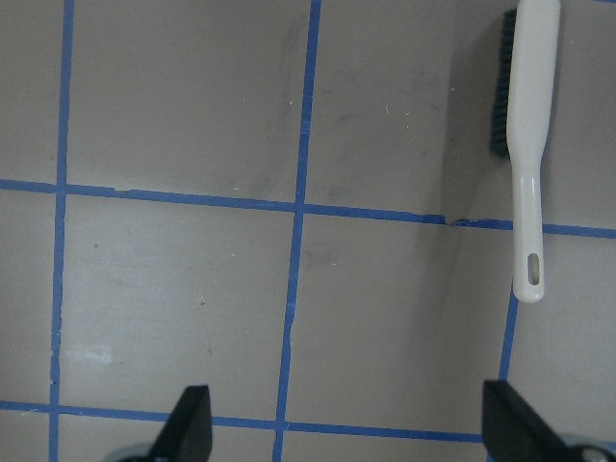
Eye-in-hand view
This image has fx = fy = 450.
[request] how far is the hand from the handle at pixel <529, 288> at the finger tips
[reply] Approx. 28.5 centimetres.
